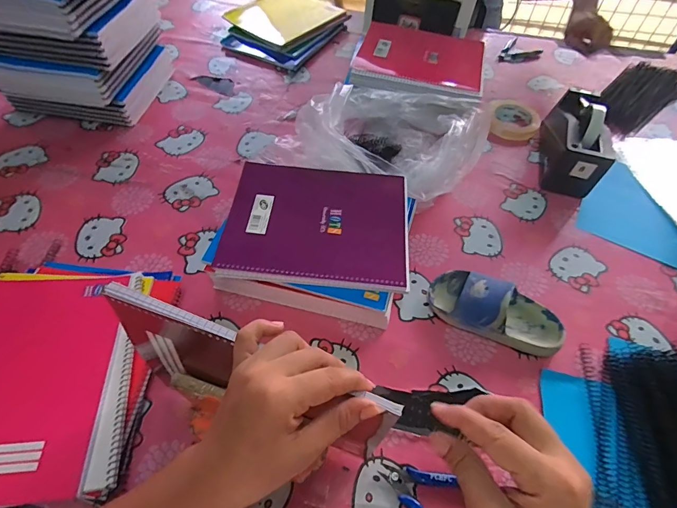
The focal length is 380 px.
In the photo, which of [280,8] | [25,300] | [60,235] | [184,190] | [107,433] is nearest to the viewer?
[107,433]

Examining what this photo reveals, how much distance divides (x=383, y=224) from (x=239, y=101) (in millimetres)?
472

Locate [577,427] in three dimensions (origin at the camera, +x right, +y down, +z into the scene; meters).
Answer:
(0.282, 0.205, 0.459)

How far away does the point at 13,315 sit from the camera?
1.454 feet

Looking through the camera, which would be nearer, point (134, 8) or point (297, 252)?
point (297, 252)

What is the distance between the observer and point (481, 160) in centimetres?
74.3

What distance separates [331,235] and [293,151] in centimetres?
20.0

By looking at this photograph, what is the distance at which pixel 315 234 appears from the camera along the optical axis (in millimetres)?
521

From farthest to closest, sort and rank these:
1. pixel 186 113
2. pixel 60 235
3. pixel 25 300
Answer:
pixel 186 113
pixel 60 235
pixel 25 300

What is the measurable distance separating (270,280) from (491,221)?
38.9cm

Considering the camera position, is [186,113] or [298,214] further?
[186,113]

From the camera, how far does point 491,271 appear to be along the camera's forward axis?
59.4 cm

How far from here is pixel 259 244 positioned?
50.5cm

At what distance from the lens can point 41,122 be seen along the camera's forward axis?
0.719 metres

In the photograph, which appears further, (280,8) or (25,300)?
(280,8)

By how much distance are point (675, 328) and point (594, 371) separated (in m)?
0.150

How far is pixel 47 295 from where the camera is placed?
1.512 feet

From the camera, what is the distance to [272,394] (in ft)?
0.744

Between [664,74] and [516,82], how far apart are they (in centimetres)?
35.4

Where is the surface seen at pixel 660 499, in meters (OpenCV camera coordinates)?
(0.345, 0.264, 0.421)

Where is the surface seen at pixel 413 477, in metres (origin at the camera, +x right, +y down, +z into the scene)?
(0.081, 0.244, 0.419)

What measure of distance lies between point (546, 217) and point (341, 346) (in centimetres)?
42.8

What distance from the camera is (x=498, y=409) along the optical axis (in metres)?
0.258
